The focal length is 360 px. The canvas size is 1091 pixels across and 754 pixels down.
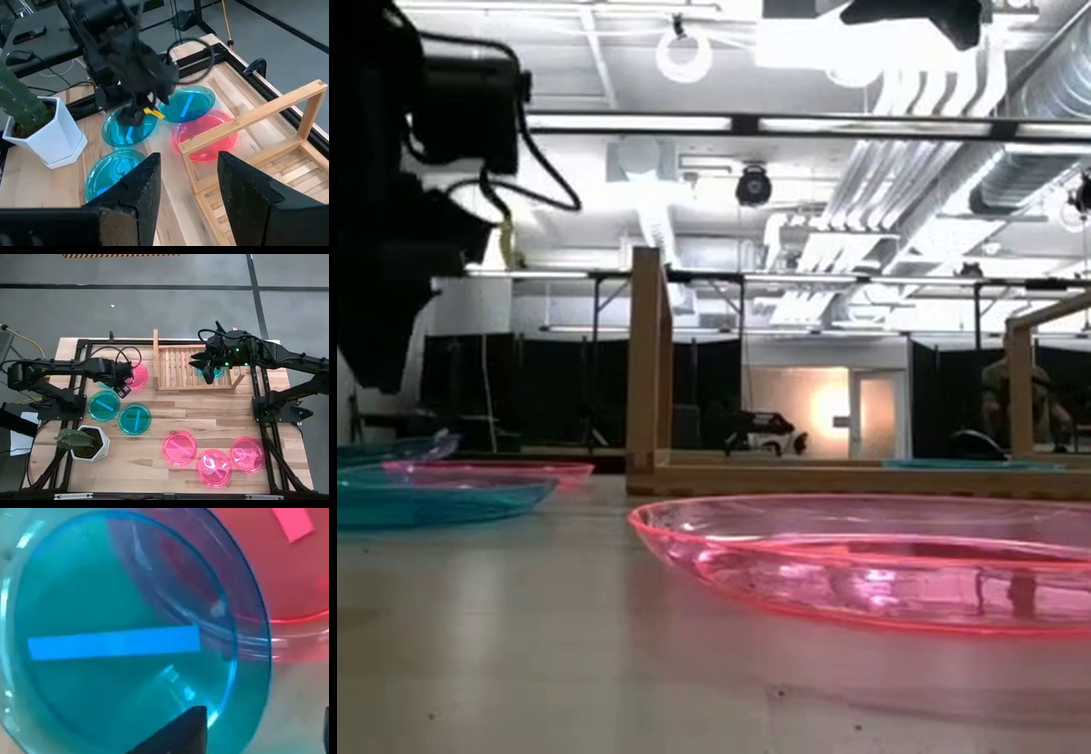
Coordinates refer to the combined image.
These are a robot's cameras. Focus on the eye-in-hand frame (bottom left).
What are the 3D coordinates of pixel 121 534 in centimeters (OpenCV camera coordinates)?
(-1.8, -4.5, 17.8)

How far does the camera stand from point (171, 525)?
172mm

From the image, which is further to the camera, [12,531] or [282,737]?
[12,531]

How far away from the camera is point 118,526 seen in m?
0.179

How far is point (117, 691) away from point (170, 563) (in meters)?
0.068

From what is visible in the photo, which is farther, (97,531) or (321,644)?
(97,531)

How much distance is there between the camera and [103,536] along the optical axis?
0.182 metres

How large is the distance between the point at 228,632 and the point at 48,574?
0.093 m

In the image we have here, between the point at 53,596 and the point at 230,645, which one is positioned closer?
the point at 230,645

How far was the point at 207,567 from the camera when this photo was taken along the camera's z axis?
0.550 ft

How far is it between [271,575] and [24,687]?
5.46 inches

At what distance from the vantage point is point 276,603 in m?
0.160

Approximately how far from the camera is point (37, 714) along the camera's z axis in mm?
202

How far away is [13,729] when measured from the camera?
20.5 cm

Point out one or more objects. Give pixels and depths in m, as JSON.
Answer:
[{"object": "teal plate", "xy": [101, 657], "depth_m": 0.188}, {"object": "pink plate", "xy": [326, 547], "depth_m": 0.152}]

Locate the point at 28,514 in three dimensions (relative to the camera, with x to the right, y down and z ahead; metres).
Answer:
(-0.063, -0.056, 0.194)

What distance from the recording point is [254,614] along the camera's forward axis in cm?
16.1

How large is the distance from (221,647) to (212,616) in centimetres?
1.5
